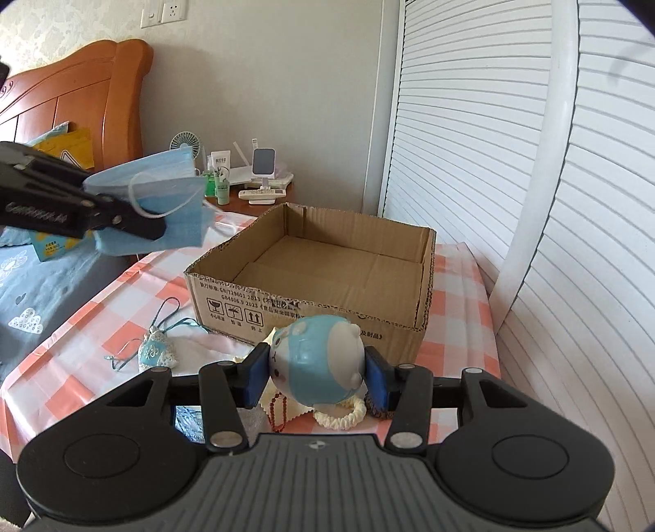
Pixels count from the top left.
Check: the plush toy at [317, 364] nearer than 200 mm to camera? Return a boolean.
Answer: True
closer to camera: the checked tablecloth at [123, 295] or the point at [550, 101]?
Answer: point at [550, 101]
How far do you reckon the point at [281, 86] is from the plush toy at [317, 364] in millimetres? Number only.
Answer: 1050
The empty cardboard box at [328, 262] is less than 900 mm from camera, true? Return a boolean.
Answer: True
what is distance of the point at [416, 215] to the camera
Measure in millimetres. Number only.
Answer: 812
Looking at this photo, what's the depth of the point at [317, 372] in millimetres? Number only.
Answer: 116
